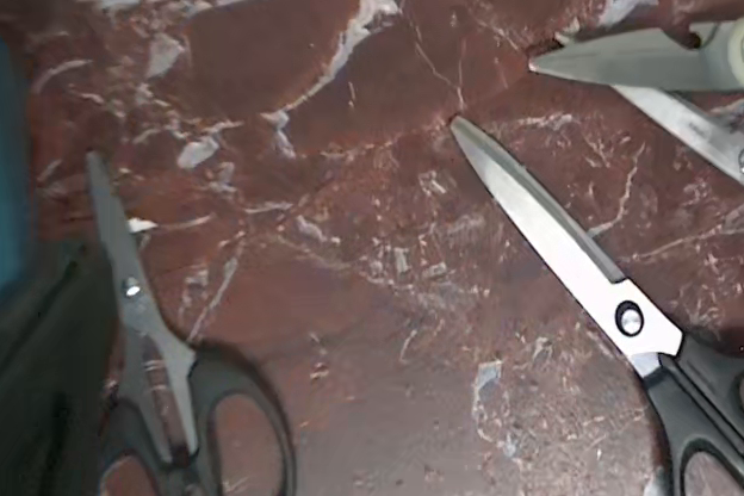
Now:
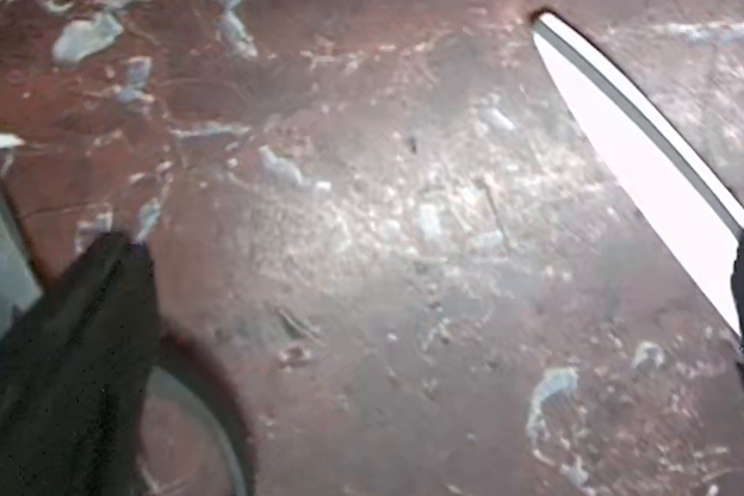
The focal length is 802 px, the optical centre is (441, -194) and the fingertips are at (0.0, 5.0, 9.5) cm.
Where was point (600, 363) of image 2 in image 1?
[513, 356]
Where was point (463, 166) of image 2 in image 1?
[418, 220]
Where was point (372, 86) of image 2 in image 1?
[362, 171]
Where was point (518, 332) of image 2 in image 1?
[459, 337]
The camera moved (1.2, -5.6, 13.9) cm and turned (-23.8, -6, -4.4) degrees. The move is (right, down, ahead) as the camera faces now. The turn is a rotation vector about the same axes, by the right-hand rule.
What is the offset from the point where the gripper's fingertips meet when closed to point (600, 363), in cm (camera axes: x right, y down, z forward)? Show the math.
In image 1: (513, 356)
Lens distortion: small
Without the rotation = (513, 356) rotated by (23.8, 6, 4.4) degrees = (556, -34)
Parallax in y = -34 - 363 = -397 px
Pixels from centre = -34 - (-194) = 160 px
Depth = (focal length × move down - pixels from centre × move ahead) / parallax = (802 × (-5.6) - 160 × 13.9) / (-397) = (-4491.2 - 2224) / (-397) = -6715.2 / (-397) = 16.9 cm
Right of the camera ≈ 3.3 cm
Down from the camera ≈ 11.0 cm
Offset = (right, down, depth) - fingertips = (3.3, 11.0, 16.9) - (0.0, 5.0, 9.5) = (3.3, 6.0, 7.4) cm
Between the fingers? no
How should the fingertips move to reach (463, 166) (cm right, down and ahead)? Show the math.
In image 1: (418, 220)
Lens distortion: small
Without the rotation = (418, 220) rotated by (23.8, 6, 4.4) degrees = (485, -144)
Parallax in y = -144 - 166 = -310 px
Pixels from centre = -144 - (-194) = 50 px
Depth = (focal length × move down - pixels from centre × move ahead) / parallax = (802 × (-5.6) - 50 × 13.9) / (-310) = (-4491.2 - 695) / (-310) = -5186.2 / (-310) = 16.7 cm
Right of the camera ≈ 0.4 cm
Down from the camera ≈ 7.0 cm
Offset = (right, down, depth) - fingertips = (0.4, 7.0, 16.7) - (0.0, 5.0, 9.5) = (0.4, 2.0, 7.2) cm
Between the fingers? no
